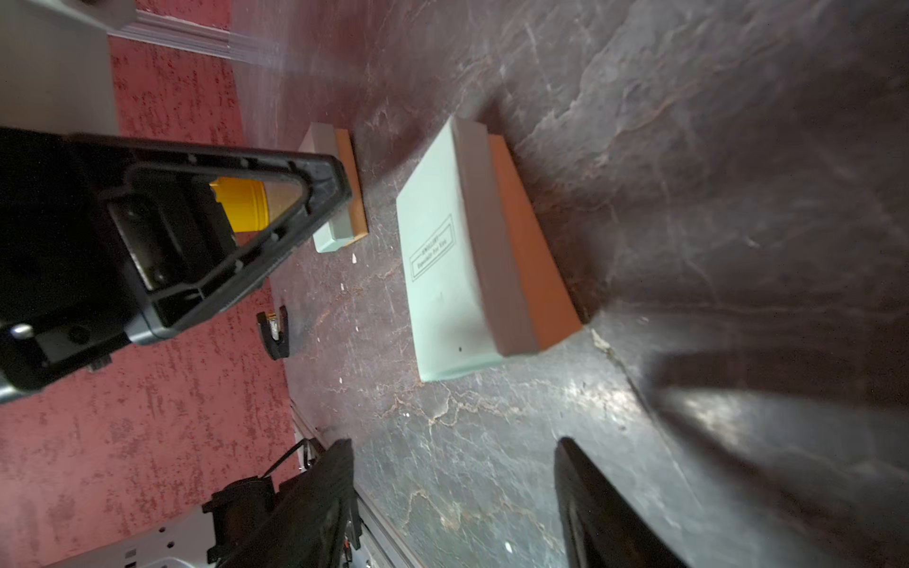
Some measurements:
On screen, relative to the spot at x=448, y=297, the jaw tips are lower.
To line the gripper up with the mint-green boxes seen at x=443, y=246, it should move 0.00 metres to the left and 0.05 metres up.
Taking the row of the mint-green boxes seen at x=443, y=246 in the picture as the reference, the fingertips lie below it.
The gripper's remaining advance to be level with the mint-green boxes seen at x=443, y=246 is 0.04 metres.
